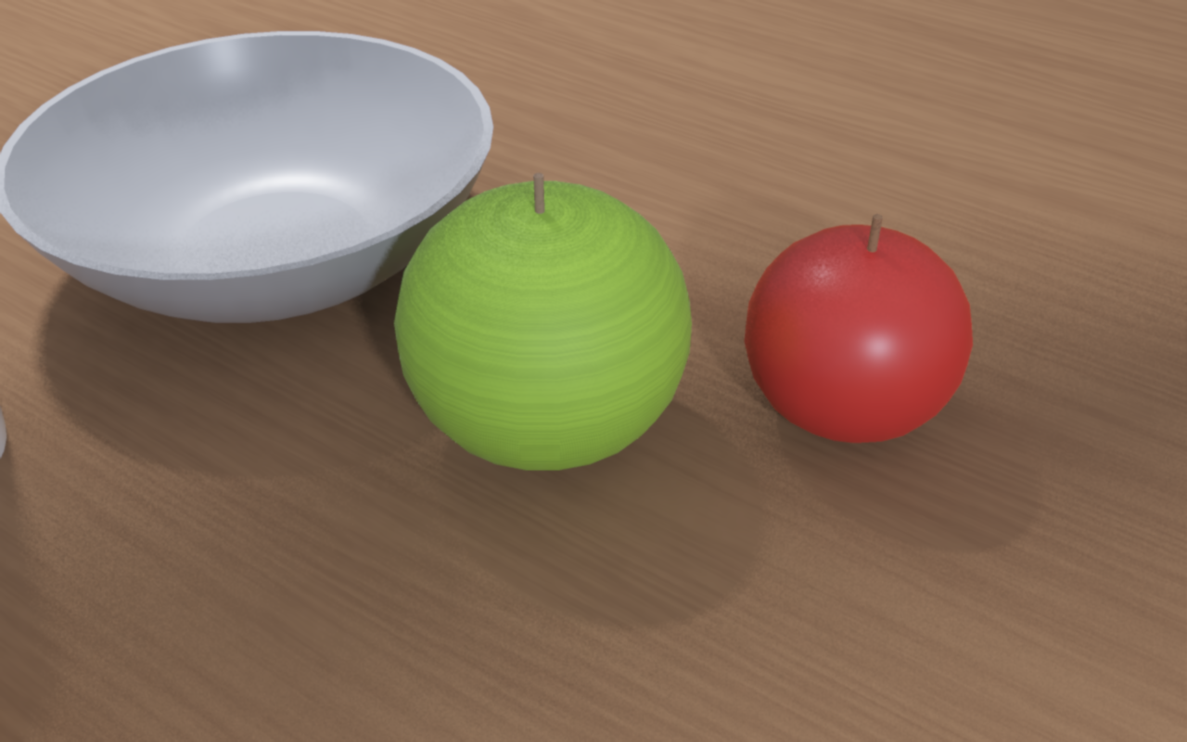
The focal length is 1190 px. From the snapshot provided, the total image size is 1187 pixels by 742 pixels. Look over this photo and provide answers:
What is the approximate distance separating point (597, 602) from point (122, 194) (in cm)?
23.2

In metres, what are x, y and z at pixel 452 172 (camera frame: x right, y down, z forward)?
(-0.048, -0.067, 0.402)

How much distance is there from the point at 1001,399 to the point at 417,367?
173 mm

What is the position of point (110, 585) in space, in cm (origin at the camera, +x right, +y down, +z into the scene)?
(-12.1, 5.4, 29.8)

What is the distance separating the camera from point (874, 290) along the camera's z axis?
301 mm

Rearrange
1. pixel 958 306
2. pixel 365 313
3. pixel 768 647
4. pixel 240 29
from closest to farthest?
pixel 768 647 → pixel 958 306 → pixel 365 313 → pixel 240 29

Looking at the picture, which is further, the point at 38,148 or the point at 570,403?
the point at 38,148

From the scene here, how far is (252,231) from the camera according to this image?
0.410m

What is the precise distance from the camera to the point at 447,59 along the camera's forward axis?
0.518 meters

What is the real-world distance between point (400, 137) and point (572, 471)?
16.4 cm

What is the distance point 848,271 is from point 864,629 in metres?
0.090

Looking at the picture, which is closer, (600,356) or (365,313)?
(600,356)

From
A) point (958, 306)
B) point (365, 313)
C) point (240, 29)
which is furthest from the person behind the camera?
point (240, 29)

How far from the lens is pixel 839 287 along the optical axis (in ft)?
0.994

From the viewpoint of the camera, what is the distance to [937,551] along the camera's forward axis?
30.6 centimetres

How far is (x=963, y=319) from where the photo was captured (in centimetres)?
31.0

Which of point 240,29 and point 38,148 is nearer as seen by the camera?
point 38,148

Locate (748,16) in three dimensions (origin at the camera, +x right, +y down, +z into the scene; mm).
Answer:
(72, -164, 551)

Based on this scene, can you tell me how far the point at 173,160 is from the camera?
0.425 m

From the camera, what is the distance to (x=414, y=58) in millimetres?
423

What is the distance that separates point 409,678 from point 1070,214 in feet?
0.948

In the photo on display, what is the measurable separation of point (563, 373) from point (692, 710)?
0.083 m

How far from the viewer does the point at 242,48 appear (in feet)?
1.424
